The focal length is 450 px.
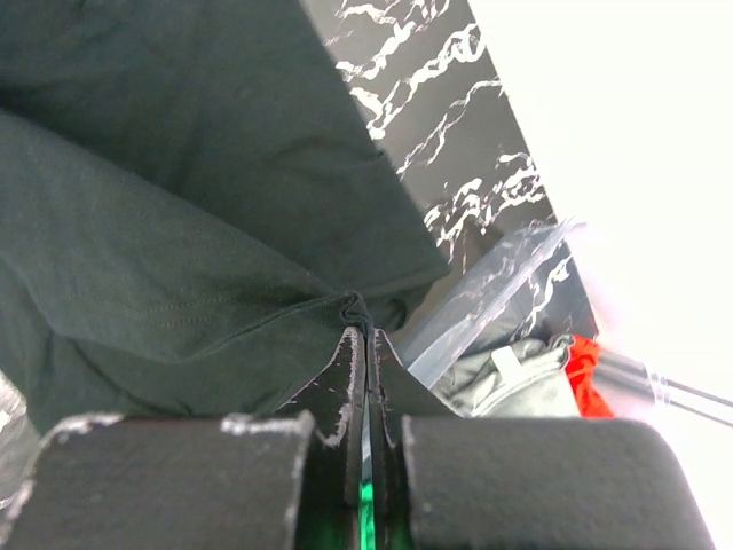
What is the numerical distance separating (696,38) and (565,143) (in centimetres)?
13.4

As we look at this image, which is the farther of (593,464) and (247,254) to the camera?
(247,254)

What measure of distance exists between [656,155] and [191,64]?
34.0cm

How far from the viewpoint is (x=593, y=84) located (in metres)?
0.34

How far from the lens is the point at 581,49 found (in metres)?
0.33

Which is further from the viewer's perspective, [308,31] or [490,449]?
[308,31]

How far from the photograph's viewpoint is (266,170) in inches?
12.08

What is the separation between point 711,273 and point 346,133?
33.0cm

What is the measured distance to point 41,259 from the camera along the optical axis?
25.2cm

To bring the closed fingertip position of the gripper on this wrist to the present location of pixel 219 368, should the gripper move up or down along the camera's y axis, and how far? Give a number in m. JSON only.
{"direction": "down", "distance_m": 0.040}

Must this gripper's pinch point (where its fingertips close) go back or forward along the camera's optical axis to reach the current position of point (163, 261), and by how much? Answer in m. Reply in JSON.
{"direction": "forward", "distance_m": 0.109}

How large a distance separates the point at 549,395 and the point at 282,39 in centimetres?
39.0

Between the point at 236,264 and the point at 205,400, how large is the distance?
10.7cm

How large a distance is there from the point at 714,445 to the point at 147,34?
61.1 centimetres

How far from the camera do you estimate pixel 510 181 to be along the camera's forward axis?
42.9cm

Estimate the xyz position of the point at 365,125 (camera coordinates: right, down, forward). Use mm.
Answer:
(-4, -114, 332)

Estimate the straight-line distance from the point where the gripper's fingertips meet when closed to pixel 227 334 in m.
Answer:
0.15

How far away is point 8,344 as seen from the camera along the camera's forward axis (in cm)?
25.7

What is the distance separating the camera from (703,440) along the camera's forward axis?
1.530ft

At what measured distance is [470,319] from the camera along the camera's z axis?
0.32 m

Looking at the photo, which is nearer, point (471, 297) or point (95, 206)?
point (95, 206)

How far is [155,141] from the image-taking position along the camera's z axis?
10.60 inches

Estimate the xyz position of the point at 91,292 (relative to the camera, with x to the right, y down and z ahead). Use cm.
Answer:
(-16.3, 0.7, 25.9)

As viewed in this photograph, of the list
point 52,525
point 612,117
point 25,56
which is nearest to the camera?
point 52,525

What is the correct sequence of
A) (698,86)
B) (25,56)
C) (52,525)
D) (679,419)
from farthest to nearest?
(679,419), (698,86), (25,56), (52,525)

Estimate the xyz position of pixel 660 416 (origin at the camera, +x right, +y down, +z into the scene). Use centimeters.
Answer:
(32.9, 15.5, 50.4)

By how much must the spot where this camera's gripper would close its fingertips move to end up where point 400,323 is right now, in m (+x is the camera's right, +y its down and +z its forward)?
(0.026, 0.018, 0.231)
